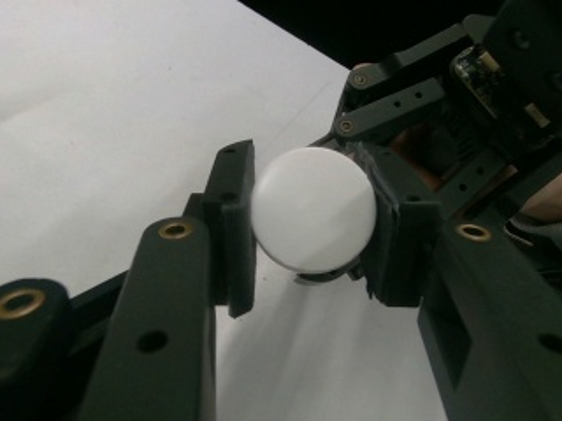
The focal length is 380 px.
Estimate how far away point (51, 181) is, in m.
0.20
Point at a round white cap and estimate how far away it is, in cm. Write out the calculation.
Location: (311, 195)
Edges: (313, 148), (313, 272)
Size in the image = 272 − 148 = 124 px
True size ≈ 3.1 cm
Depth = focal length × true size ÷ size in the image = 380 × 3.1 ÷ 124 = 9.5 cm
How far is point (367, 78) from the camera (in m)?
0.16
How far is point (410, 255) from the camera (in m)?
0.09
